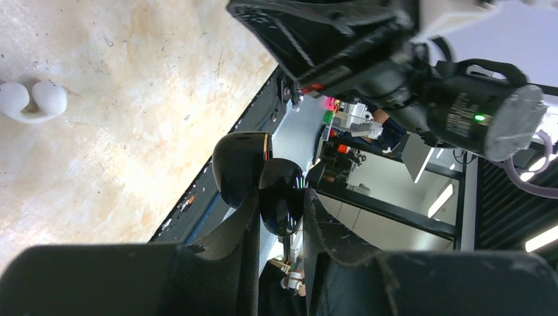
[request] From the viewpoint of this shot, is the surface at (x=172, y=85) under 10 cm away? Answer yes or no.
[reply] no
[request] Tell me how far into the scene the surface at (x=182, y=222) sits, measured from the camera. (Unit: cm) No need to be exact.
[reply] 33 cm
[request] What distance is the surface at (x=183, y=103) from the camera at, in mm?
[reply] 265 mm
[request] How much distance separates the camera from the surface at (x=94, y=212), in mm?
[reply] 208 mm
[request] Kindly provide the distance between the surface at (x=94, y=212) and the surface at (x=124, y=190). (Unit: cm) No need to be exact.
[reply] 3 cm
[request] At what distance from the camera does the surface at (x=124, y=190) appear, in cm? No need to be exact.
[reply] 23 cm
